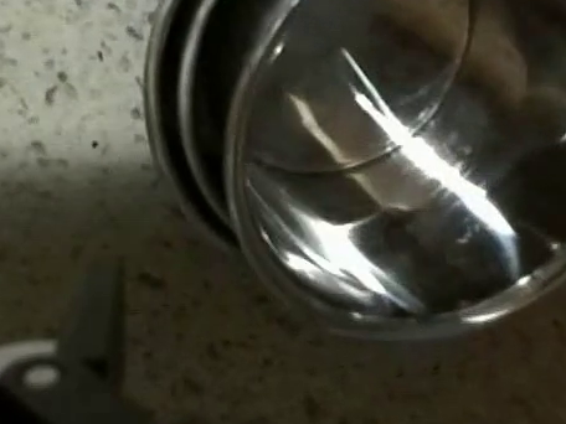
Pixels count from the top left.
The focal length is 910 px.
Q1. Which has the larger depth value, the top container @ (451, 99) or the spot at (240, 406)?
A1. spot at (240, 406)

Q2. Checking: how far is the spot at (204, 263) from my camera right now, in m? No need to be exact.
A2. 0.30

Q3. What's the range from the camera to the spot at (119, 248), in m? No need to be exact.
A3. 0.28

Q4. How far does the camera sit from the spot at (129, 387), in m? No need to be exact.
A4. 0.31

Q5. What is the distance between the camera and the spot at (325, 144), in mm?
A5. 272

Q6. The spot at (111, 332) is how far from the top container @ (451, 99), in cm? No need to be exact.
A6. 17

